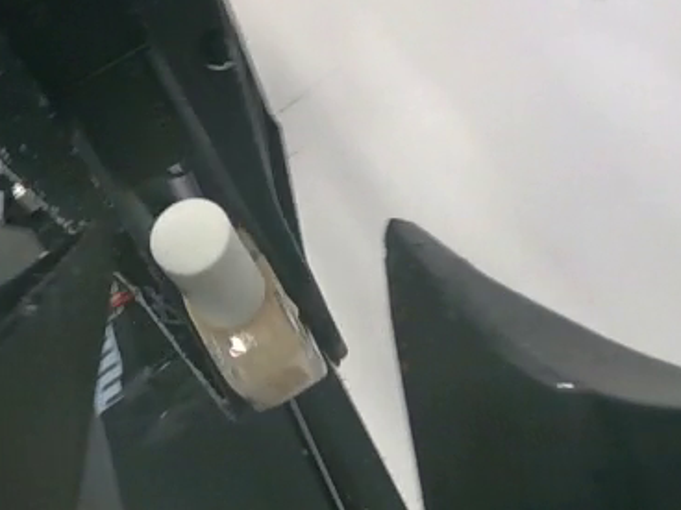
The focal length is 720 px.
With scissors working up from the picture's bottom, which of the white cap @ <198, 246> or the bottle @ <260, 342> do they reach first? the bottle
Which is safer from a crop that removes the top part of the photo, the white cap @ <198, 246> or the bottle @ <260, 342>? the bottle
